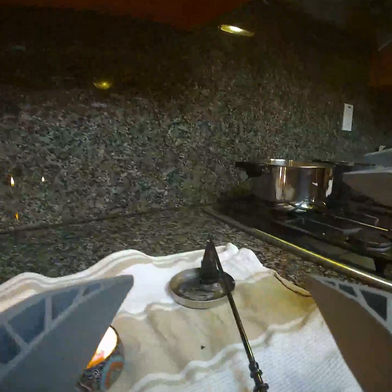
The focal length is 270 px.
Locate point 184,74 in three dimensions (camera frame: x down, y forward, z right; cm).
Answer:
(-30.4, 66.8, -3.1)

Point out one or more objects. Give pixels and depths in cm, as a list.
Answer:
- patterned bowl (104, 365): 18.1 cm

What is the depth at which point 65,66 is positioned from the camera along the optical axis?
0.534 meters

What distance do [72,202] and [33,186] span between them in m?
0.086

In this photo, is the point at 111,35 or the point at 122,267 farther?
the point at 111,35

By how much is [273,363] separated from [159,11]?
64.9 cm

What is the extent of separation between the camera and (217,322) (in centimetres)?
27.1

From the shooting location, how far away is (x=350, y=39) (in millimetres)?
979

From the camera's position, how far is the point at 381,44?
3.288ft

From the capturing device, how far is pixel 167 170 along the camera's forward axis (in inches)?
27.37

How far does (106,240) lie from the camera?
1.682 feet

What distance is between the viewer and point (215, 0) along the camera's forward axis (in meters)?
0.489

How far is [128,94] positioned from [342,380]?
632mm

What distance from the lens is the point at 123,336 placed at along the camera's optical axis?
0.808ft

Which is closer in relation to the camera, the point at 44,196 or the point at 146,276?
the point at 146,276

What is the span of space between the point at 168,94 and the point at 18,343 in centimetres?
66.3

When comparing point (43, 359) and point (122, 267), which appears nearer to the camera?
point (43, 359)

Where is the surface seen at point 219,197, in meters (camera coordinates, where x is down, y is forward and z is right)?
(0.003, 0.796, 0.069)
